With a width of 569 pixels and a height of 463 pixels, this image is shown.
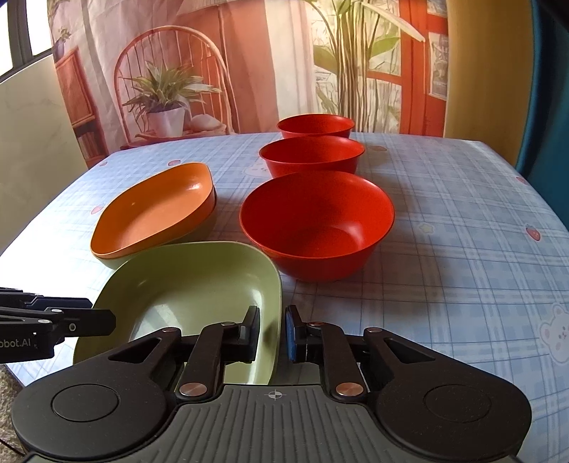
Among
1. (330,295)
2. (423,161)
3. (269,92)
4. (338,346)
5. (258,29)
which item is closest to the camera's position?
(338,346)

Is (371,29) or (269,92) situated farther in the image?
(269,92)

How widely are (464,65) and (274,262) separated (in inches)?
24.32

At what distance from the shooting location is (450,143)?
0.418 meters

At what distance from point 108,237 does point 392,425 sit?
1.043 ft

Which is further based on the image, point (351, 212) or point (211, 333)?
point (351, 212)

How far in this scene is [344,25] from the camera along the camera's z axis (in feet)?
1.294

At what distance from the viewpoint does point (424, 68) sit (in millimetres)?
398

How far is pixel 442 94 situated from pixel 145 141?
2.791ft

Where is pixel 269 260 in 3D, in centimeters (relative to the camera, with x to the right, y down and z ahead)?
(-0.3, 0.7, 16.7)

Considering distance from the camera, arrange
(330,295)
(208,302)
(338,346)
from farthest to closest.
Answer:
1. (330,295)
2. (208,302)
3. (338,346)

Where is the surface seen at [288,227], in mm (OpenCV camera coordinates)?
(15, -20, 250)

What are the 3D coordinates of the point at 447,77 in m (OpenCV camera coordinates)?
(0.370, -0.364, 0.389)

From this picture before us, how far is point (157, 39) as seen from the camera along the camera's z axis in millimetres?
495

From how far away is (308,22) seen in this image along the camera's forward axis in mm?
415

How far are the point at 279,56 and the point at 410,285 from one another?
0.559 metres

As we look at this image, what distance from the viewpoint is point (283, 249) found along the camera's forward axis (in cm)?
23.8

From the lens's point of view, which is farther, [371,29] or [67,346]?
[371,29]

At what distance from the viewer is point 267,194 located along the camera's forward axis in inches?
9.42

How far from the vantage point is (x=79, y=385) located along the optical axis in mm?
47

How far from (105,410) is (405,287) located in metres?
0.216

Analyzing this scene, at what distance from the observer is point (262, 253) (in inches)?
6.84

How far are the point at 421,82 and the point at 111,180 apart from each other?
2.233 feet
